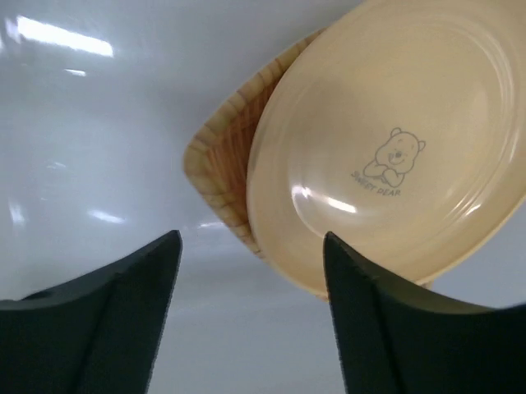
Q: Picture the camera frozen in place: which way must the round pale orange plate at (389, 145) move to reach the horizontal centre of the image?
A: Left.
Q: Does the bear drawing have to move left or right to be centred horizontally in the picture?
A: Left.
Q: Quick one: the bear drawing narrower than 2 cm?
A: No.
